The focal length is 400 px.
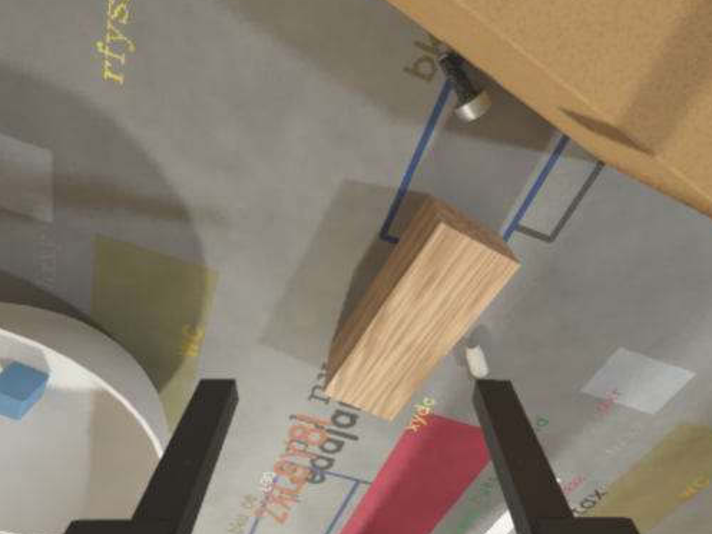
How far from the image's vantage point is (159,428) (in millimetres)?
221

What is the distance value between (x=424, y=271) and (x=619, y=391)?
18.5 cm

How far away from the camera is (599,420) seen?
27.9 cm

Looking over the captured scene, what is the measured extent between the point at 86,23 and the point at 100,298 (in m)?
0.147

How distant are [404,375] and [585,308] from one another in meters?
0.116

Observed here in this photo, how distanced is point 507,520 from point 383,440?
0.147 metres

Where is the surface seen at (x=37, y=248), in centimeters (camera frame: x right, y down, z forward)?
(-17.8, -1.0, 23.0)

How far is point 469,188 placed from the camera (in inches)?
7.99

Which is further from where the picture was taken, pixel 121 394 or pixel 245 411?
pixel 245 411

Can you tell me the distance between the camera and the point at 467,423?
11.22 inches

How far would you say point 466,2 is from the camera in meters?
0.088

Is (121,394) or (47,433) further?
(47,433)

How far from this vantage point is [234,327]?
252 millimetres

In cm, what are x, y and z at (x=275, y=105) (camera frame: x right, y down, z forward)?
(-3.7, -7.5, 18.8)

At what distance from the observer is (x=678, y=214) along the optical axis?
205 millimetres

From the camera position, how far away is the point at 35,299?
24.8cm
